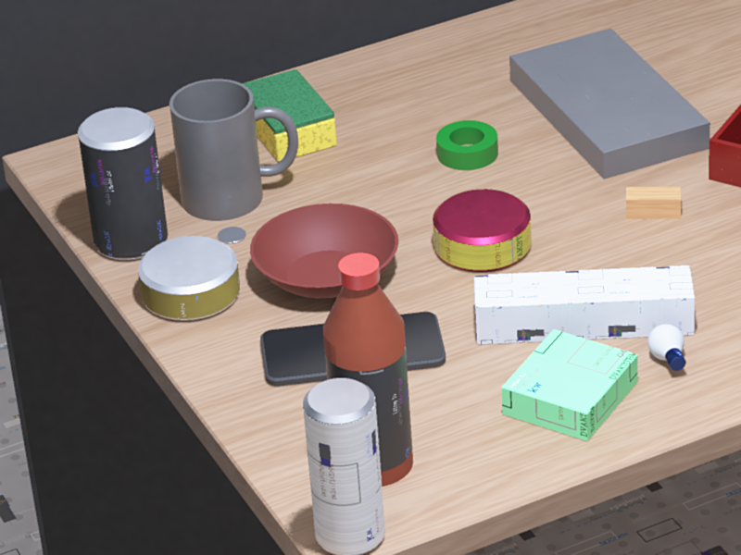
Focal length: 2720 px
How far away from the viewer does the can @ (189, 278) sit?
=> I'd estimate 2.30 m.
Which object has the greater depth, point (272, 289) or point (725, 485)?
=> Point (725, 485) sits farther back.
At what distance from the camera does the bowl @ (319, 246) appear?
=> Close to 2.37 m.
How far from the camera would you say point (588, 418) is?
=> 2.13 m from the camera.
